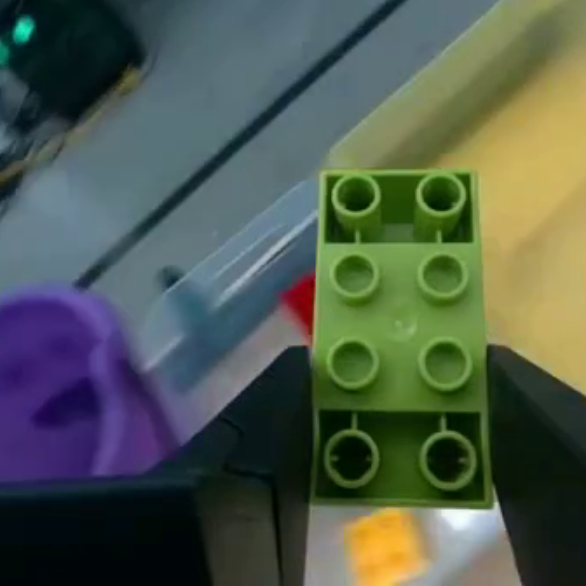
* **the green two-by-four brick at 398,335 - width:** 3 cm
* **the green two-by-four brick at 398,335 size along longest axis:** 6 cm
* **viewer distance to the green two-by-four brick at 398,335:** 10 cm
